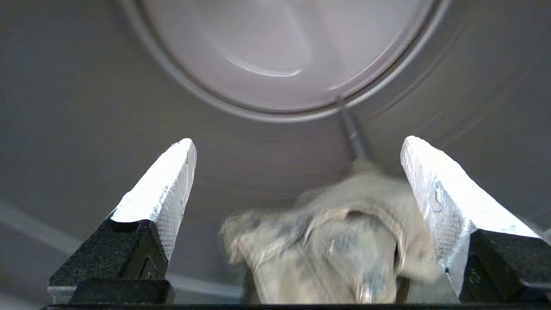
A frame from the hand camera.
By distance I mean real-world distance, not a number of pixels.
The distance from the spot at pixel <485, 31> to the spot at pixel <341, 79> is 0.277 meters.
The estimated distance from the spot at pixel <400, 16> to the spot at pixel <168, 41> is 0.484 meters.
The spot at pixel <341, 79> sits 0.653 meters from the camera.
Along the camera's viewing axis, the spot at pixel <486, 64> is 0.509 meters out.
